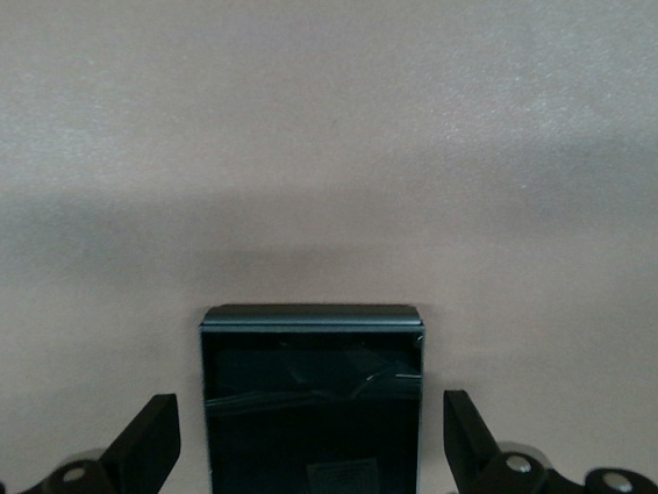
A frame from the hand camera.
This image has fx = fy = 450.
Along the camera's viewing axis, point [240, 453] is 6.0 inches out.
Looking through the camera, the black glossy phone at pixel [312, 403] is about 5.9 inches away.
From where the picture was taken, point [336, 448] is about 6.0 inches away.
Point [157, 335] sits 6.4 inches from the camera.
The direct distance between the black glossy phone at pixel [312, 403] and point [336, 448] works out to 0.7 inches.
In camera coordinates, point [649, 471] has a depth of 6.6 inches.
